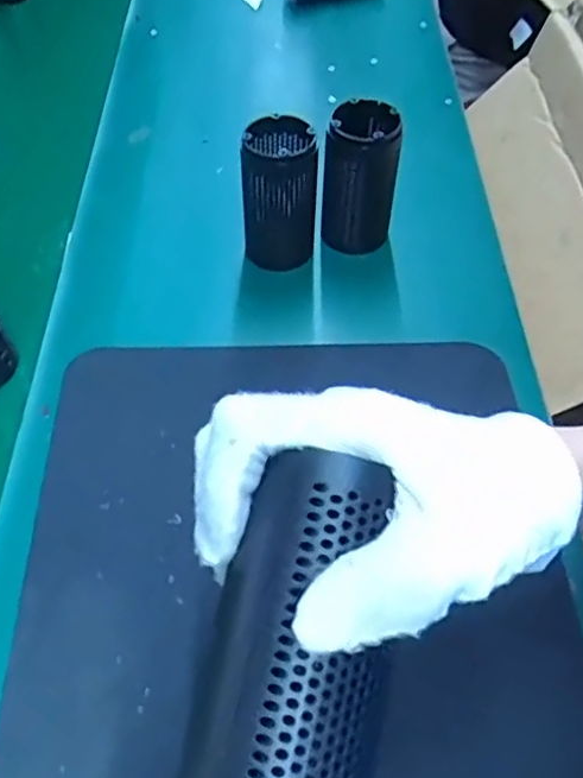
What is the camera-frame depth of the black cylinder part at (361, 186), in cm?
52.7
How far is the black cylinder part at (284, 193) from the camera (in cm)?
52.4
